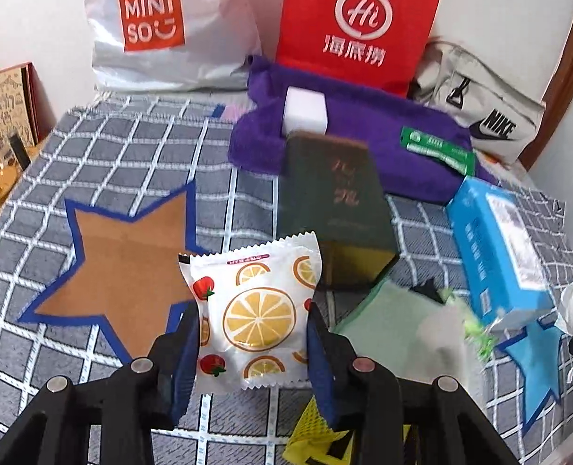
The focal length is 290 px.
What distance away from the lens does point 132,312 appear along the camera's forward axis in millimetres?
178

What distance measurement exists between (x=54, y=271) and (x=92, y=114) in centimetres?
22.9

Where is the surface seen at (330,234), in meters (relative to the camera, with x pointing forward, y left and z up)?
(0.178, -0.027, -0.001)

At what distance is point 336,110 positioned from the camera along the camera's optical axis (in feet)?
1.308

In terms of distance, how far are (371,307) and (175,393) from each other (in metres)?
0.166

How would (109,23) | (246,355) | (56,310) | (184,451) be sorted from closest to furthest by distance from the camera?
(246,355), (184,451), (56,310), (109,23)

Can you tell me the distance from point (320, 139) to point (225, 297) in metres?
0.175

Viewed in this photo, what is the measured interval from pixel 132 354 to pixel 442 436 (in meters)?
0.181

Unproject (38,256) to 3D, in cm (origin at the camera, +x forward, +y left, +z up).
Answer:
(17.4, 20.3, -1.9)

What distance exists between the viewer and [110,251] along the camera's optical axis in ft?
0.655

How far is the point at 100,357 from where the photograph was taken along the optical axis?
152 millimetres

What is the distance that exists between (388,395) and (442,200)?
30.2 cm

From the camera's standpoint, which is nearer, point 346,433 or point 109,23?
point 346,433

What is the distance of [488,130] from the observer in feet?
1.401

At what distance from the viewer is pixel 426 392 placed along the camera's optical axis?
0.070m

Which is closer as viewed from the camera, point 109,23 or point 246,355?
point 246,355

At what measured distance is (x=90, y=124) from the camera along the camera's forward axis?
0.279m

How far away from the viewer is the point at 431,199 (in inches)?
12.14

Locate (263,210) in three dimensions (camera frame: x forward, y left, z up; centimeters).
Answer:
(25.9, 2.1, 1.9)

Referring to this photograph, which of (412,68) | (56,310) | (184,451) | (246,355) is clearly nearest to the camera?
(246,355)

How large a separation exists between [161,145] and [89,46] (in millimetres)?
402

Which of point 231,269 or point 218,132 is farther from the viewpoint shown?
point 218,132

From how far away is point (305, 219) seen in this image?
0.182 metres
